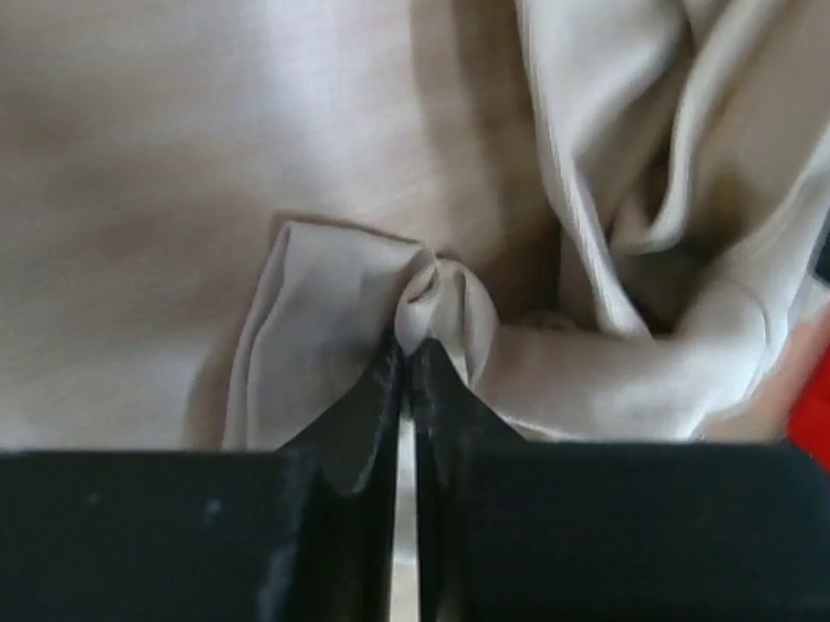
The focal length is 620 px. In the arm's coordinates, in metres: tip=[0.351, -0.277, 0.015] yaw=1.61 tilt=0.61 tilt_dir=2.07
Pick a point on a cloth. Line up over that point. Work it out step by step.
Cloth: at (717, 35)
Spot straight below the gripper: (403, 337)
Offset right in the image: about 0.075 m
Offset up in the image: about 0.064 m
Image right, in the arm's axes = (cos(yaw), sin(yaw)) = (cos(1.61), sin(1.61)) = (-0.039, 0.999)
Image up, in the arm's axes = (-sin(yaw), cos(yaw)) = (-0.999, -0.039)
Move = offset right * image right + offset up * image up = 0.075 * (-0.039, 0.999) + 0.064 * (-0.999, -0.039) = (-0.067, 0.072) m
New position = tip + move = (0.351, -0.277) + (-0.067, 0.072) = (0.284, -0.205) m
Length of the move = sqrt((-0.067)^2 + 0.072^2) = 0.098 m
Already lined up (within 0.02 m)? 0.098 >= 0.02, so no
